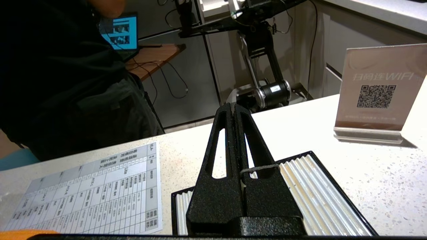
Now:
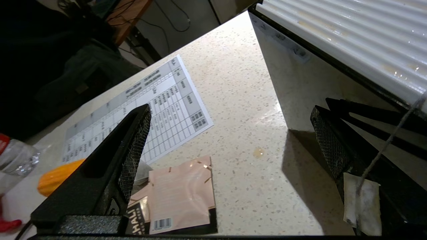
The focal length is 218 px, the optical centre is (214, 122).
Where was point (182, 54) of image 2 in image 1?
[161, 142]
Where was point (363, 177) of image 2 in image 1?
on the gripper
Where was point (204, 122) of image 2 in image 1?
[155, 223]
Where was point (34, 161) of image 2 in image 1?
out of view
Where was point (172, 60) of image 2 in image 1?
[151, 145]
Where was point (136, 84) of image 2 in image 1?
[113, 157]
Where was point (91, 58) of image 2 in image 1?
[82, 117]
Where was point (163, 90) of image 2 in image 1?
[133, 173]
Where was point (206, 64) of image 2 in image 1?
[177, 161]
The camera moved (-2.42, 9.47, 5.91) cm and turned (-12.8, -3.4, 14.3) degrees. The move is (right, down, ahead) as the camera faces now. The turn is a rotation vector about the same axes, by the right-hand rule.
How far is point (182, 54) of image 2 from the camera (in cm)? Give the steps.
In image 1: (161, 142)
Lens distortion: small
With the camera's turn undone = (161, 142) rotated by (12.8, 3.4, -14.3) degrees = (175, 104)
Shift in y = 104 - 54 = 50 px
Pixels from centre = 104 - 122 = -18 px
Depth = (focal length * move down - pixels from centre * move ahead) / shift = (218 * 9.47 - (-18) * 5.91) / 50 = (2064.46 - (-106.38)) / 50 = 2170.84 / 50 = 43.4 cm
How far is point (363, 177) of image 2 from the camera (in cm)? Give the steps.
In image 1: it moves with the camera, so can't triangulate
Depth by eye ≈ 8.1 cm
